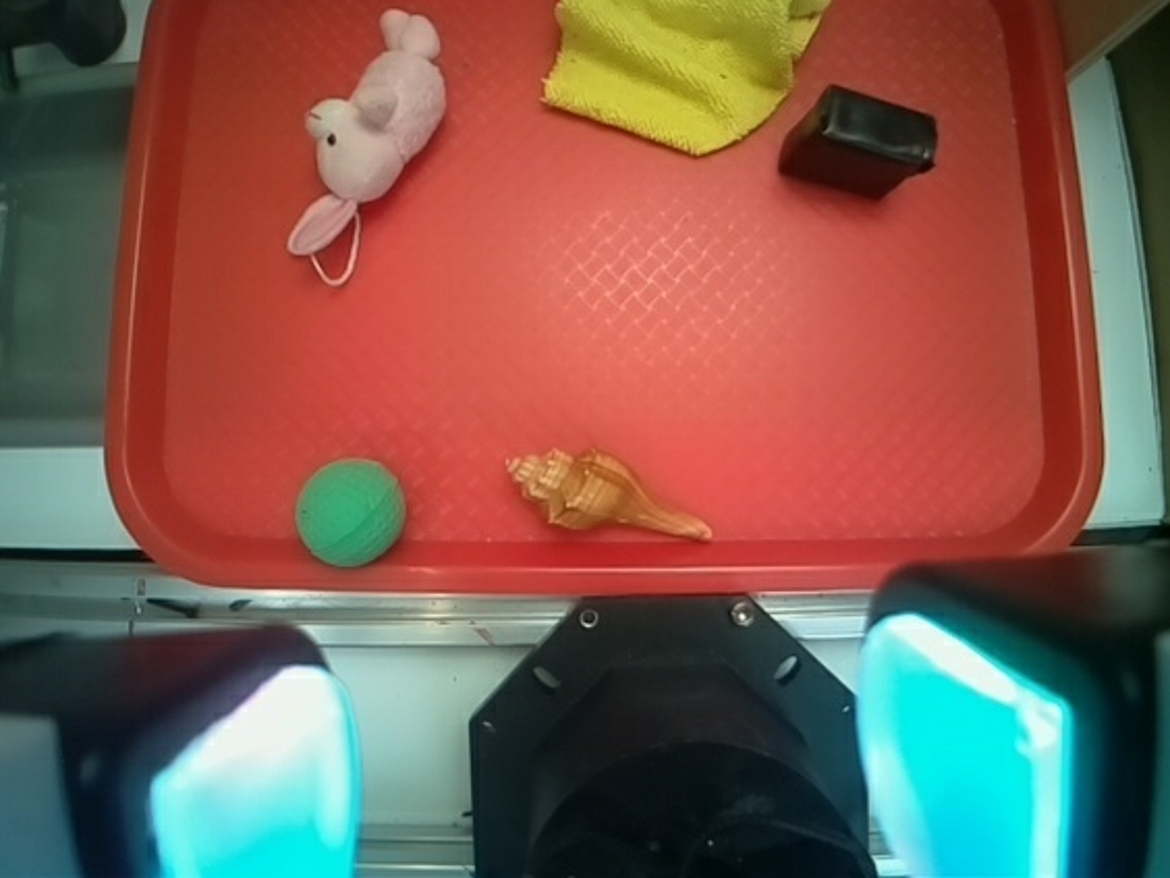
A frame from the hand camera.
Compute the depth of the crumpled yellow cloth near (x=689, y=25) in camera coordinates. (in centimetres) Approximately 28.8 cm
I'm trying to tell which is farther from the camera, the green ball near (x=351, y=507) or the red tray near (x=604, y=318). The red tray
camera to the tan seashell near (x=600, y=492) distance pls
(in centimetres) Approximately 25.8 cm
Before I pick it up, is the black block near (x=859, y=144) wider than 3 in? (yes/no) No
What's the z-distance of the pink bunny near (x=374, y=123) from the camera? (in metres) Approximately 0.263 m
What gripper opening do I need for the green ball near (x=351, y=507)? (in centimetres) Approximately 3.8 cm
